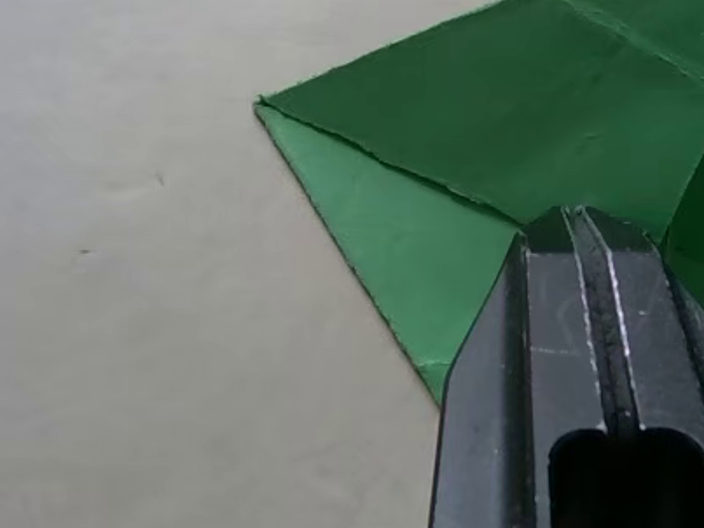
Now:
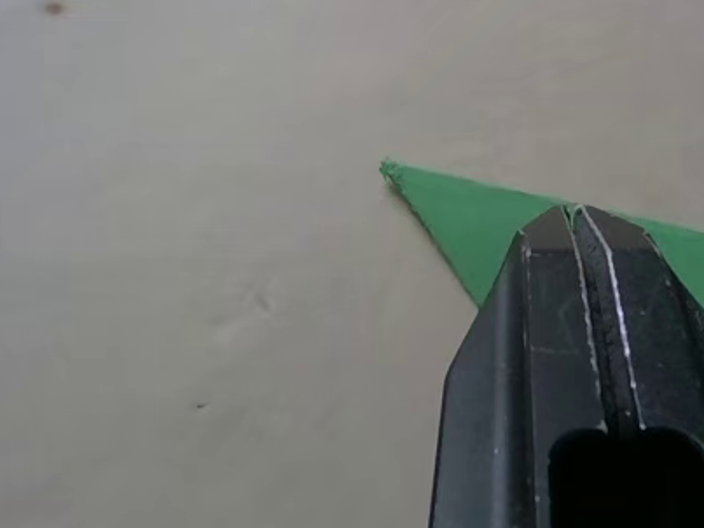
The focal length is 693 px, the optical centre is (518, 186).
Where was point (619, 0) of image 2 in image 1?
hidden
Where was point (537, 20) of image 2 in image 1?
[459, 3]
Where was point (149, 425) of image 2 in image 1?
[41, 265]
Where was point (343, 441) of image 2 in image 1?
[208, 309]
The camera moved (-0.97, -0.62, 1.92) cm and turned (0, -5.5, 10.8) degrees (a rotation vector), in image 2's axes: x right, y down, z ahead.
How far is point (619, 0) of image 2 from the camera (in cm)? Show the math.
Match in image 1: hidden, so can't triangulate
Depth by eye ≈ 14.7 cm
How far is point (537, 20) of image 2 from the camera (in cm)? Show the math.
Match in image 1: (459, 3)
Lens distortion: small
Corrected for the turn = (459, 3) rotated by (0, 5.5, -10.8) degrees = (492, 12)
Disparity in x = 492 - 537 = -45 px
Pixels from centre = 492 - 518 = -26 px
Depth = (focal length · move right - pixels from centre · move ahead) / disparity = (693 · (-0.97) - (-26) · 1.92) / (-45) = (-672.21 - (-49.92)) / (-45) = -622.29 / (-45) = 13.8 cm
